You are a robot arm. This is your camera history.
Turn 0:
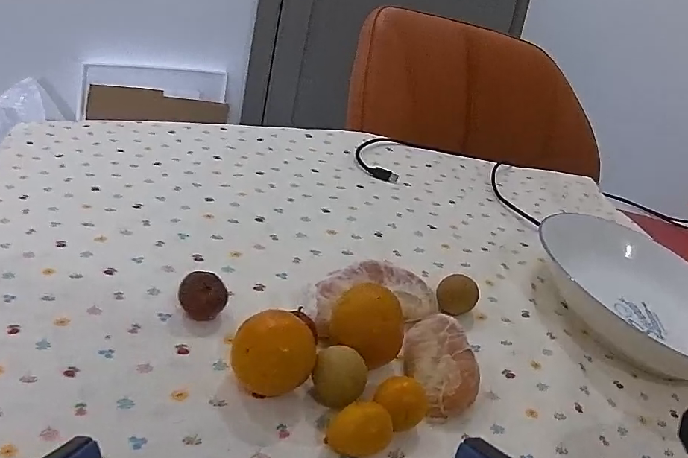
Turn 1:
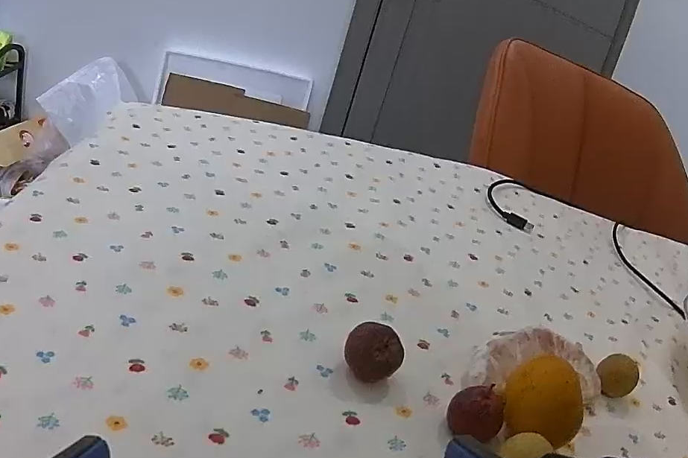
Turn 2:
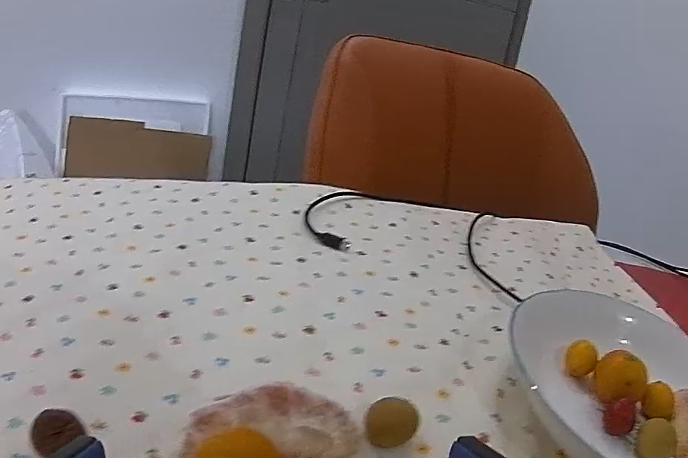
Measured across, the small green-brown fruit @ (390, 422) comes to 2.7 cm.
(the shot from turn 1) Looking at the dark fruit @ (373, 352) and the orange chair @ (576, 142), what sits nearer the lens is the dark fruit.
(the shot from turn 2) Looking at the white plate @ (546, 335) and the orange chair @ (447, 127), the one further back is the orange chair.
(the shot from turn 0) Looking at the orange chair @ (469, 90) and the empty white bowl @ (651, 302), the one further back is the orange chair.
